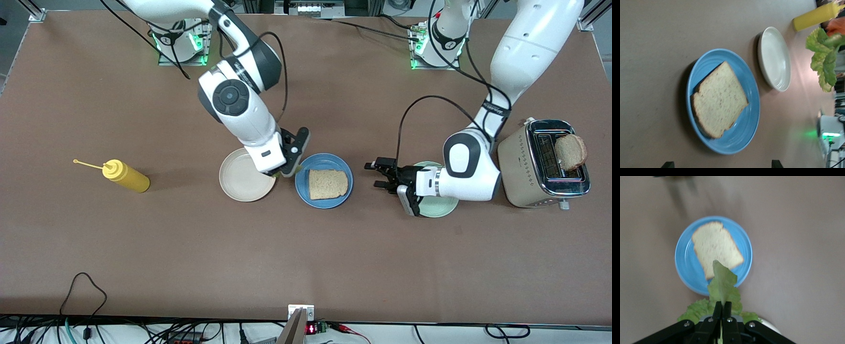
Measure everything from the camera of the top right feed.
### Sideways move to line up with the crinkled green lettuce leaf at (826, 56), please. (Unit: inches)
Approximately 10.4 inches right.

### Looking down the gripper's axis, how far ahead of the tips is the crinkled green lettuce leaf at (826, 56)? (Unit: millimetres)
I'd say 304 millimetres.

